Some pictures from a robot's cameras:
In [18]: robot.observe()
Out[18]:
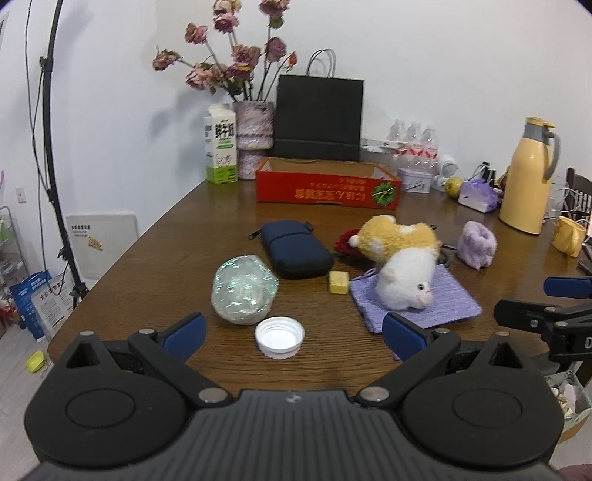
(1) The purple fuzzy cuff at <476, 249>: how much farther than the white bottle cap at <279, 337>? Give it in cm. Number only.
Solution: 13.1
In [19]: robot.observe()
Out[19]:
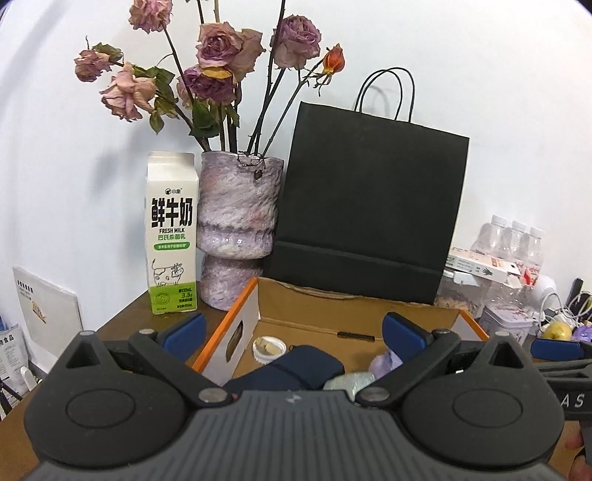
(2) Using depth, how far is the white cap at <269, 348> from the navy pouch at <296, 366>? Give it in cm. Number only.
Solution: 5.5
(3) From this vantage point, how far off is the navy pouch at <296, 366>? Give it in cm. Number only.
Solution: 27.7
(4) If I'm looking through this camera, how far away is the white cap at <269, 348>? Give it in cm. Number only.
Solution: 32.0
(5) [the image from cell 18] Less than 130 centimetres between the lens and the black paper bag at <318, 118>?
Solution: Yep.
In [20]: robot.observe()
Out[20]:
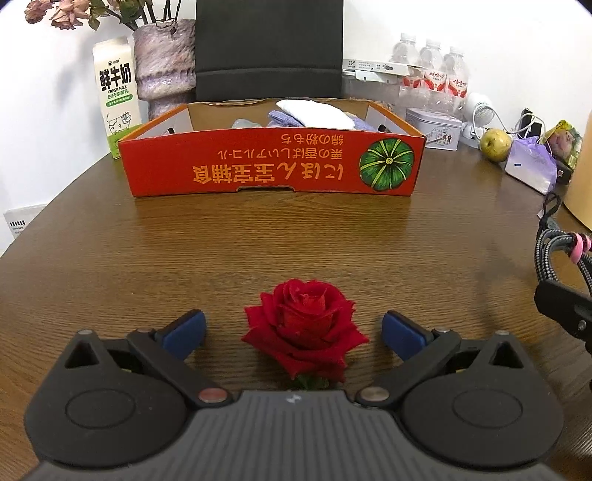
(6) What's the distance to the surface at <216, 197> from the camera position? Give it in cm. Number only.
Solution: 27.9
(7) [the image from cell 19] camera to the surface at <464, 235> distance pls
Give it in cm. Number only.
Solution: 47.1
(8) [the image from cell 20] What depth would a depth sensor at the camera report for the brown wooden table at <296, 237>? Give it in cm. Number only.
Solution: 22.6
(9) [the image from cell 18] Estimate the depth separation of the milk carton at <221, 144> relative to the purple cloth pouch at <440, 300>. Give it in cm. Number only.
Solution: 44.3
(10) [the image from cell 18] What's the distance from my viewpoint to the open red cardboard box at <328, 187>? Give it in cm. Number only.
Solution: 59.0
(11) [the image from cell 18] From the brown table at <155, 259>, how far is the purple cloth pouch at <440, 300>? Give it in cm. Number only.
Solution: 38.0
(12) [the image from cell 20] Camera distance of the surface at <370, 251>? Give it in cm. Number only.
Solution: 21.4
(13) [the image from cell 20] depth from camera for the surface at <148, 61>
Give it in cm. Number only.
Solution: 35.2
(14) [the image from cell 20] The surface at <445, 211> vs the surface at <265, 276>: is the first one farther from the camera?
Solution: Yep.
